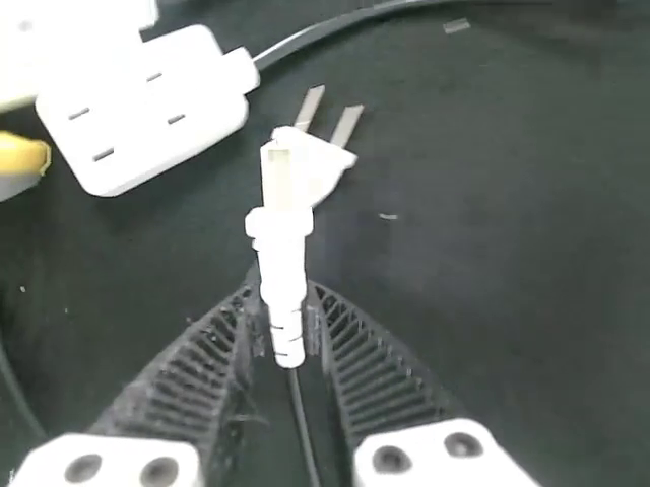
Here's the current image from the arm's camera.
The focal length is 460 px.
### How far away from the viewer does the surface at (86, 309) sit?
14.7 cm

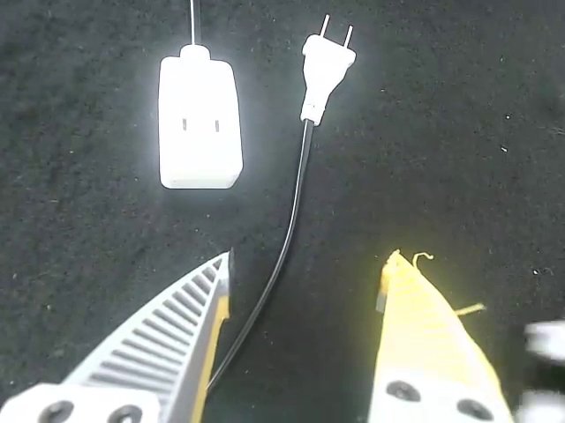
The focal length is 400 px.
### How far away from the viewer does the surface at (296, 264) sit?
17.0 cm

